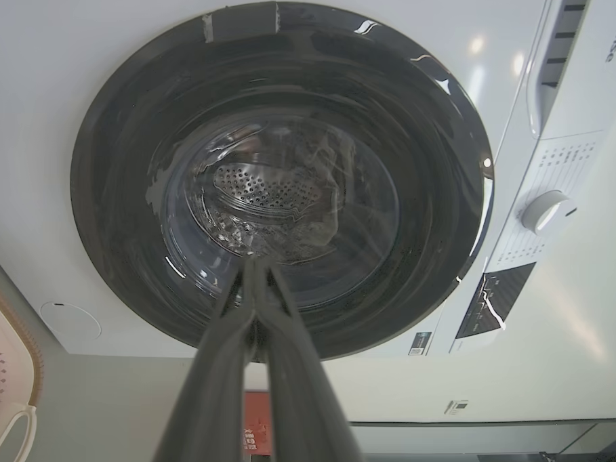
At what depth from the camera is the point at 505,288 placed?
534 mm

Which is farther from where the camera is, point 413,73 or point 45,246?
point 45,246

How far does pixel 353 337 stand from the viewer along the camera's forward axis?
503 millimetres

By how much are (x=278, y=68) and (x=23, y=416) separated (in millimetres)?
518

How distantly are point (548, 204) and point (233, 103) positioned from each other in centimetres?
38.3

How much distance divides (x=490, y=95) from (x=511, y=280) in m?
0.301

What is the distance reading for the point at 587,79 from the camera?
335mm

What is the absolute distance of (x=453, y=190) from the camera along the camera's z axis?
1.205ft

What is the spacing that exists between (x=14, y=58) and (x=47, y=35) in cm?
4.7

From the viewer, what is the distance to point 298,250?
1.587 ft

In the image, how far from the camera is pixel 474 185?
359mm

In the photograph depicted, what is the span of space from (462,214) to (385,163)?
0.331ft

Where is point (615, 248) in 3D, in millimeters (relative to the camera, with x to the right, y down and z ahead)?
(481, 27, 571)

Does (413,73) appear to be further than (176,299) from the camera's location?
No

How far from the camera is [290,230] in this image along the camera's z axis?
1.514 ft

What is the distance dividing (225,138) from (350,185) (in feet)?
0.519

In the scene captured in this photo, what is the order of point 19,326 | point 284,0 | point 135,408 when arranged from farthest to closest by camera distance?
point 135,408 → point 19,326 → point 284,0

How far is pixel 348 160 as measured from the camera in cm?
37.7

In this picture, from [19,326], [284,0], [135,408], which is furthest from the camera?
[135,408]

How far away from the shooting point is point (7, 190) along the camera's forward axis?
35.9cm

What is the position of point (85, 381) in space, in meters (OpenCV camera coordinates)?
(-0.494, 0.340, 0.667)

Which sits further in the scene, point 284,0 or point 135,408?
point 135,408

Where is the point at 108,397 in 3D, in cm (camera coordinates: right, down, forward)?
(-48.8, 41.1, 74.2)
